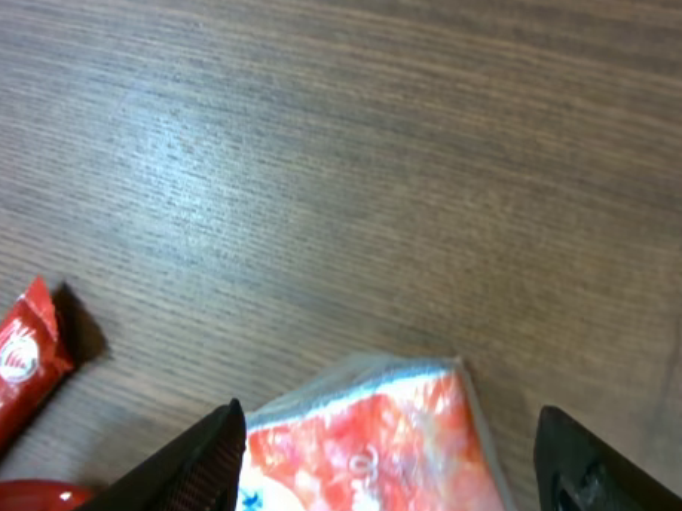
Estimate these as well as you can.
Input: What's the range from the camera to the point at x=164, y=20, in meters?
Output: 0.183 meters
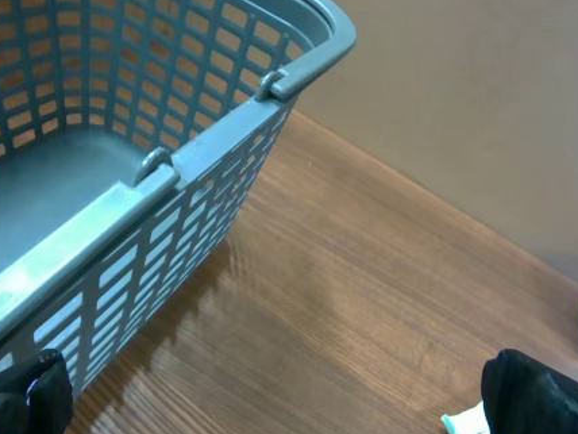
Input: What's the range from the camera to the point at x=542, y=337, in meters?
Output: 0.584 meters
